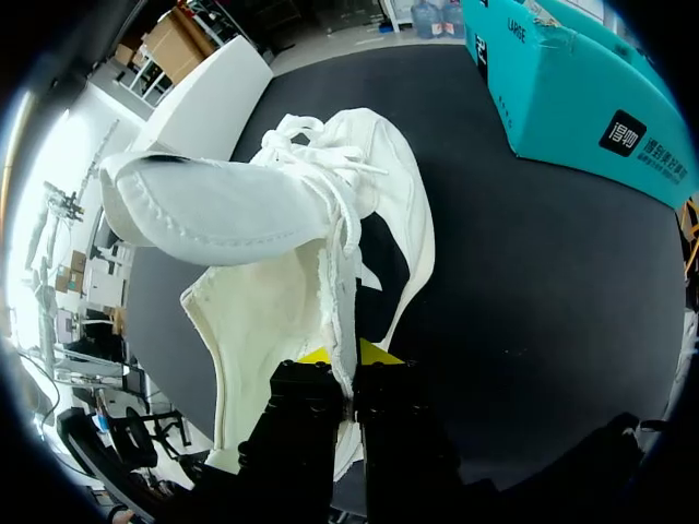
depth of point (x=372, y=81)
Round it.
roughly 11 inches
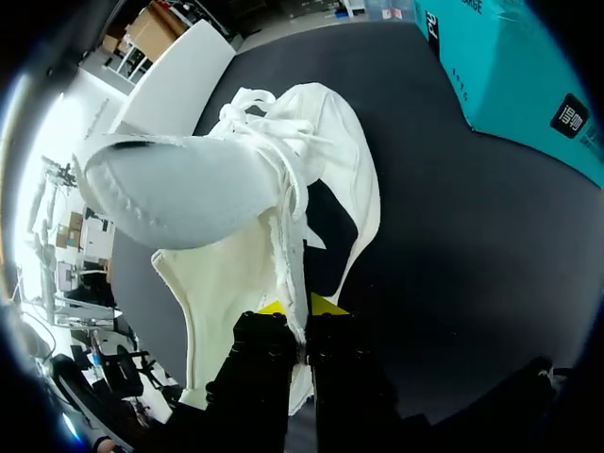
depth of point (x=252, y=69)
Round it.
roughly 11 inches
